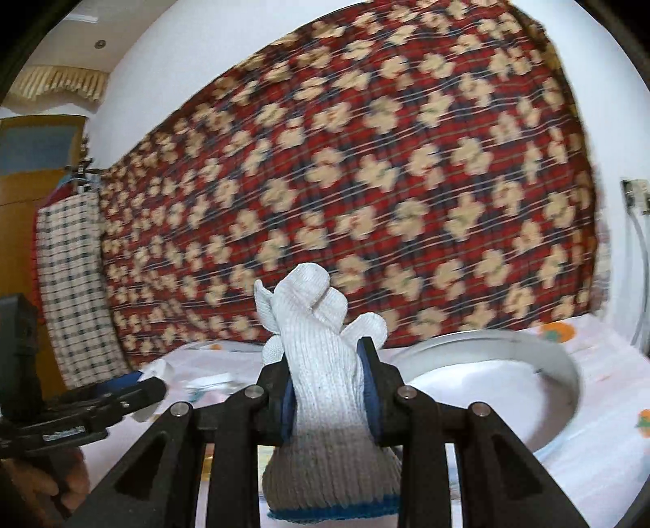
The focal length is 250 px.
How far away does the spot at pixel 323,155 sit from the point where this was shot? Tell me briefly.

The spot at pixel 323,155 is at a depth of 431 millimeters.

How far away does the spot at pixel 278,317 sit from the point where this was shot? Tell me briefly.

The spot at pixel 278,317 is at a depth of 122 millimeters.

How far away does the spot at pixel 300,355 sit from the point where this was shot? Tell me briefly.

The spot at pixel 300,355 is at a depth of 96 millimeters.

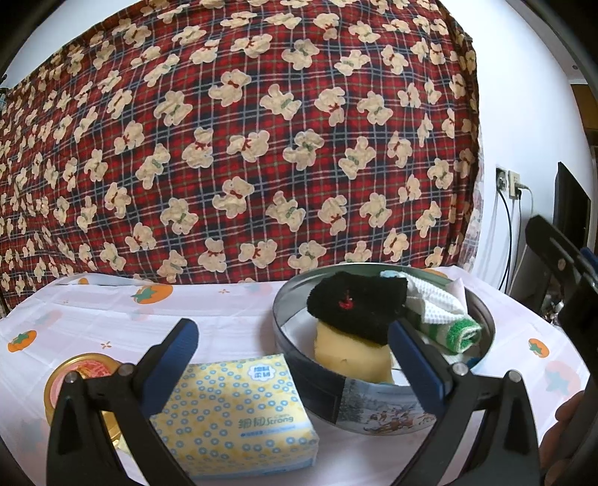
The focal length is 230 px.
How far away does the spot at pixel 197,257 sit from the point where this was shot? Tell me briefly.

The spot at pixel 197,257 is at a depth of 420 millimeters.

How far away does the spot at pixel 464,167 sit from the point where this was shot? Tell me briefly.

The spot at pixel 464,167 is at a depth of 410 millimeters.

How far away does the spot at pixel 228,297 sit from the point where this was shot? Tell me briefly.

The spot at pixel 228,297 is at a depth of 399 millimeters.

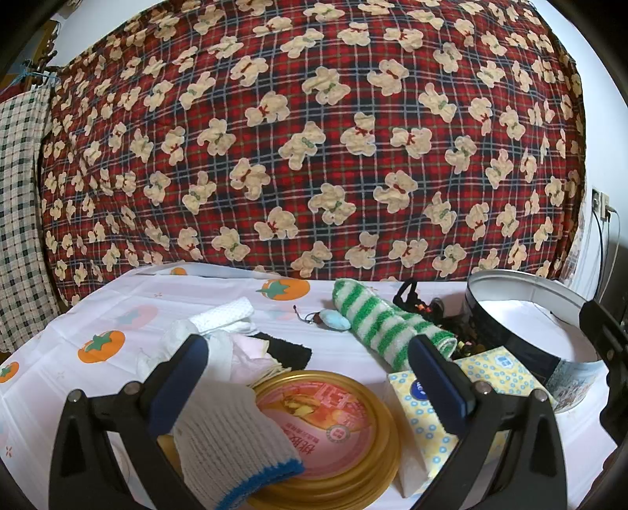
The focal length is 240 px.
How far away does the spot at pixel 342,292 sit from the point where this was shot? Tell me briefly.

The spot at pixel 342,292 is at a depth of 322 millimeters.

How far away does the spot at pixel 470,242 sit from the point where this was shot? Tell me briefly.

The spot at pixel 470,242 is at a depth of 400 millimeters.

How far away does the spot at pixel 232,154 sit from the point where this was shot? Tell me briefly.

The spot at pixel 232,154 is at a depth of 370 millimeters.

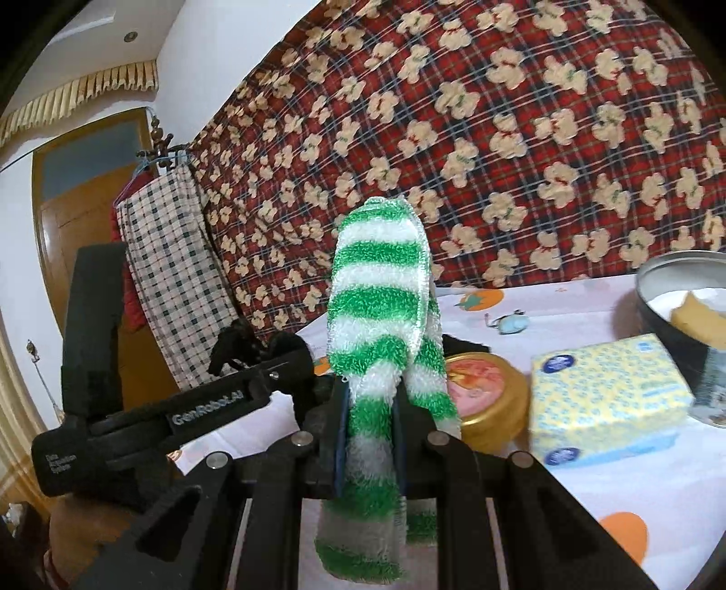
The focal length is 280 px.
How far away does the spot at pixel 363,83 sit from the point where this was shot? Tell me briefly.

The spot at pixel 363,83 is at a depth of 416 millimeters.

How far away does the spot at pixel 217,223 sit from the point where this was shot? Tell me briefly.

The spot at pixel 217,223 is at a depth of 955 millimeters.

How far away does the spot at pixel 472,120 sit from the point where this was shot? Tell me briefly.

The spot at pixel 472,120 is at a depth of 351 millimeters.

